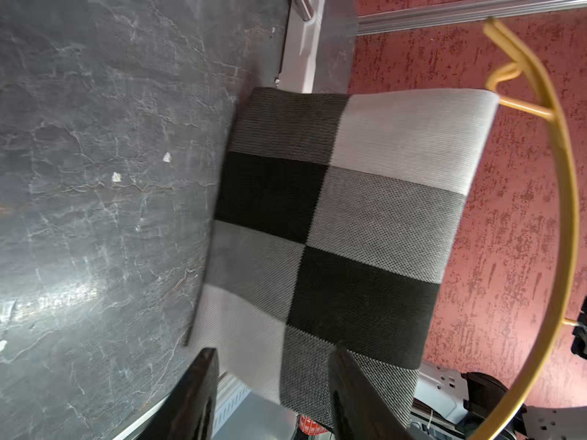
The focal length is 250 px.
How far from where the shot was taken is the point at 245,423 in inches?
18.35

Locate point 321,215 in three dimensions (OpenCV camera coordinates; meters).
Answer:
(0.025, -0.004, 0.236)

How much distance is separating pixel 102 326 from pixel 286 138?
0.224 metres

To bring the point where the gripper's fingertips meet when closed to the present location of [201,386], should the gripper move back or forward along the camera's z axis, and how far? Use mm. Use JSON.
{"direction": "back", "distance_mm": 22}

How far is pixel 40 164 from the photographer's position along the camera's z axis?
5.14 inches

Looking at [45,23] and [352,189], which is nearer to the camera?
[45,23]

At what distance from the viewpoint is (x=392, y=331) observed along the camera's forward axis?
21.3cm

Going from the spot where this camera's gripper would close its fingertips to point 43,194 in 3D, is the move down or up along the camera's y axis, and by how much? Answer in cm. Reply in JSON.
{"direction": "up", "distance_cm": 6.4}

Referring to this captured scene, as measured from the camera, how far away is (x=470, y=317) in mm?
706

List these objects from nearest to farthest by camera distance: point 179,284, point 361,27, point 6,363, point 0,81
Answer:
1. point 0,81
2. point 6,363
3. point 179,284
4. point 361,27

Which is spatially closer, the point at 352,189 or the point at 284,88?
the point at 352,189

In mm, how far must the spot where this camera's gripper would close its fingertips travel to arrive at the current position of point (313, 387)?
166

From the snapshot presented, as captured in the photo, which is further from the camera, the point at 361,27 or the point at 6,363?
the point at 361,27

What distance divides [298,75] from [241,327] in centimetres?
32.2

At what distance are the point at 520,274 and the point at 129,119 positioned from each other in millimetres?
864

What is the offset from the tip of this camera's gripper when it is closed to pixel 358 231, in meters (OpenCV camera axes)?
(0.064, -0.040, 0.129)

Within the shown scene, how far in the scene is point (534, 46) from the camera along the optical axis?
2.112ft

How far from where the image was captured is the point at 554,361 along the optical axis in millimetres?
648

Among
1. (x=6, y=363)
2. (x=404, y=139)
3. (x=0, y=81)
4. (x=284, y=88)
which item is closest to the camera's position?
(x=0, y=81)

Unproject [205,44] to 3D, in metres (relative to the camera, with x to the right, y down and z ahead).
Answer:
(-0.085, -0.157, 0.227)

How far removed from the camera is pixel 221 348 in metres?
0.268

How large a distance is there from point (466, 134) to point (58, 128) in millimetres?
283

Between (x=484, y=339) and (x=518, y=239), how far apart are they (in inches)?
10.13

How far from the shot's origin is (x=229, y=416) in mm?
401

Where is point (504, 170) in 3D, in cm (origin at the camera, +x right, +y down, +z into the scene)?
(52.7, -11.8, 67.1)

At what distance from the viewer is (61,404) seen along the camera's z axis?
0.537 feet

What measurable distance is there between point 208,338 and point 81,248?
0.165m
